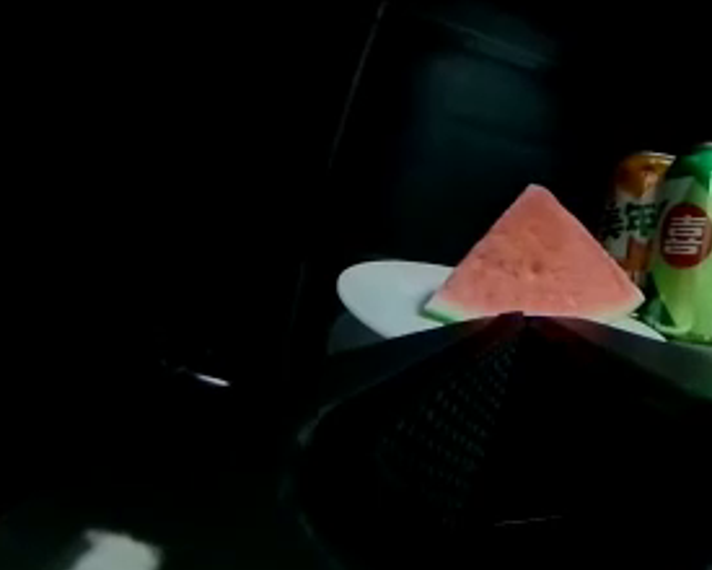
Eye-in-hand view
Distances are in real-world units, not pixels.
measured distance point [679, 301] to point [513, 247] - 0.093 metres
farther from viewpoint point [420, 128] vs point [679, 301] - point [420, 128]
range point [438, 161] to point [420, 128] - 0.033 metres
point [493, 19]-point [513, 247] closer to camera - point [513, 247]
